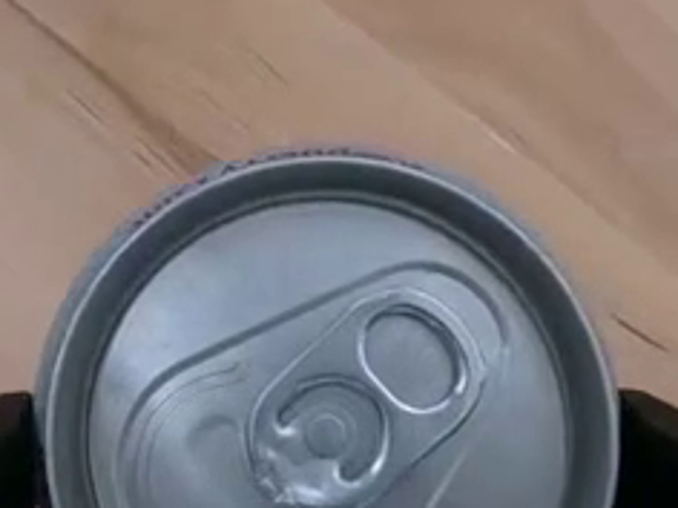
Q: Compared with the point at (136, 53), is the upright red-and-silver can at (326, 437) closer to the camera? Yes or no?
A: yes
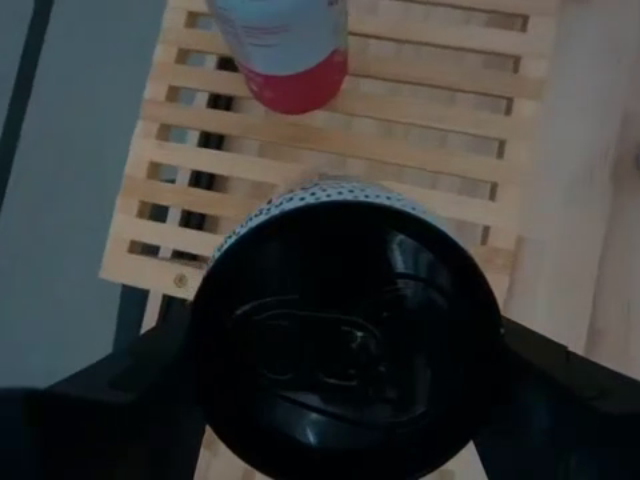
Q: Compared with the point at (400, 167), is the held can at (347, 339) closer to the camera? Yes or no?
A: yes
